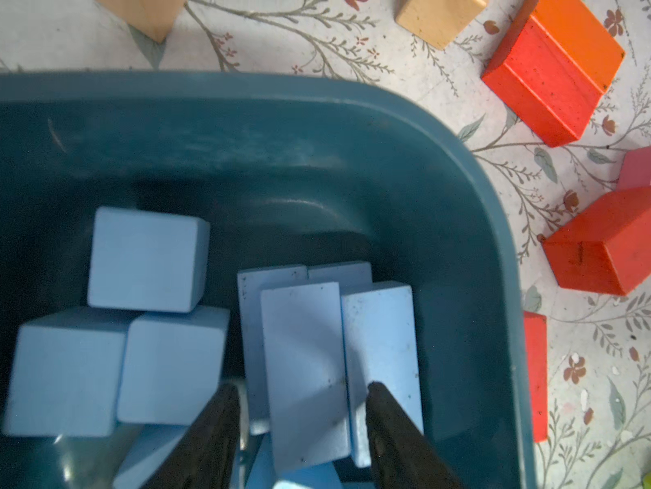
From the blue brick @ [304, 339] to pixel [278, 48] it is twelve centimetres.
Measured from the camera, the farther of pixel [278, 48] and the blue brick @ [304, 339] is pixel [278, 48].
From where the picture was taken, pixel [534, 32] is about fourteen centimetres away.
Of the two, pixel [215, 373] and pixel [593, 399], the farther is pixel [593, 399].
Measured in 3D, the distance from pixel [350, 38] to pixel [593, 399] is twenty-three centimetres.
